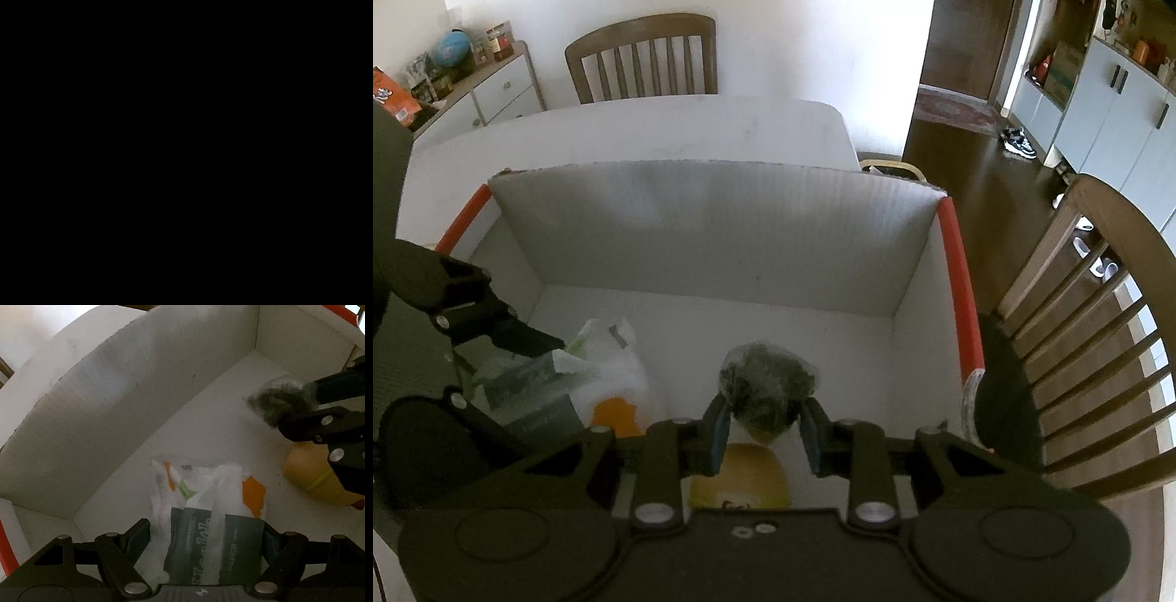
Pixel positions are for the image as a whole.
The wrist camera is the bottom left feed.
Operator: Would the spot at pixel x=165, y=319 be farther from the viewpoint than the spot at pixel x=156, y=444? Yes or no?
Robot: no
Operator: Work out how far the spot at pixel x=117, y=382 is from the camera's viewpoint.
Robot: approx. 139 millimeters
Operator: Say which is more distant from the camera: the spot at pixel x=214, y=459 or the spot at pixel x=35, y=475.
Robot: the spot at pixel x=214, y=459
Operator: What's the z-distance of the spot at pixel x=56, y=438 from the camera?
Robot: approx. 128 millimeters
